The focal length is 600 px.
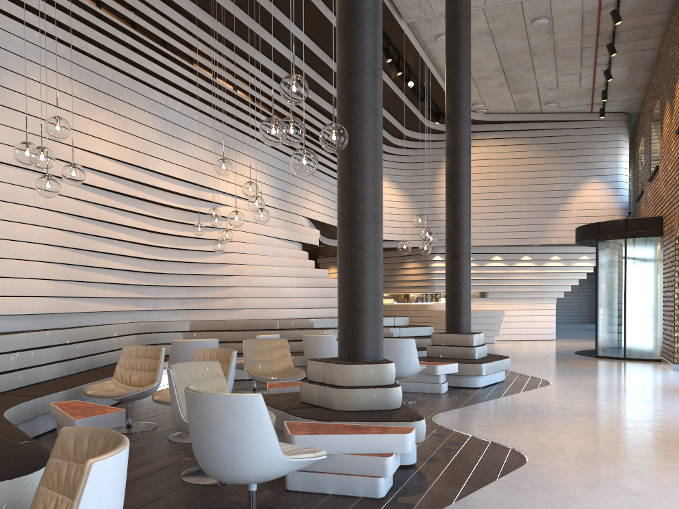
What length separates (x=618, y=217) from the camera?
640 inches

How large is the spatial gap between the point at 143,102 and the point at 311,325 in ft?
14.2

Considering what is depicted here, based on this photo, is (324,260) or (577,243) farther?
(324,260)

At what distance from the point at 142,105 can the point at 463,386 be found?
18.1 feet

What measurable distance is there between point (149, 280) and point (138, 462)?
4621 millimetres

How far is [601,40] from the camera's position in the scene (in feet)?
39.5

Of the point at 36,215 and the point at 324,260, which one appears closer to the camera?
the point at 36,215

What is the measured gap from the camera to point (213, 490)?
3.70 meters

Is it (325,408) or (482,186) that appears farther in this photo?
(482,186)

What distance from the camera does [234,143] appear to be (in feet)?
32.0

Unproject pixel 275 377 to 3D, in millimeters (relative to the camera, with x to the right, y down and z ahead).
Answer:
(-695, 1332, 6444)

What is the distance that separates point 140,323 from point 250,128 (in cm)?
372

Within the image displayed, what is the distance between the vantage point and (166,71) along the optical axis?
824 cm

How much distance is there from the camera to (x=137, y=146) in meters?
7.59

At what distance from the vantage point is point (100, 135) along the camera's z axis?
23.0 feet

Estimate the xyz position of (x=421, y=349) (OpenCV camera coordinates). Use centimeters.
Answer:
(140, 161, 1017)

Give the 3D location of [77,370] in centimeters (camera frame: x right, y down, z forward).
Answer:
(-303, 134, 684)

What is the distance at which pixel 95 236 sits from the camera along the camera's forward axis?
726cm

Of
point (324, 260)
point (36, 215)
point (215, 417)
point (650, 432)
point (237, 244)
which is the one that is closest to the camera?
point (215, 417)

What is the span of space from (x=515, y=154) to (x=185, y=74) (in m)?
10.7

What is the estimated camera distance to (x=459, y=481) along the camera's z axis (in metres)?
3.86

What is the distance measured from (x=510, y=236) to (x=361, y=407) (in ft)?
42.8

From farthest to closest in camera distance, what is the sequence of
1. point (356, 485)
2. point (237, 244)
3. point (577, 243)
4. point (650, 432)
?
1. point (577, 243)
2. point (237, 244)
3. point (650, 432)
4. point (356, 485)
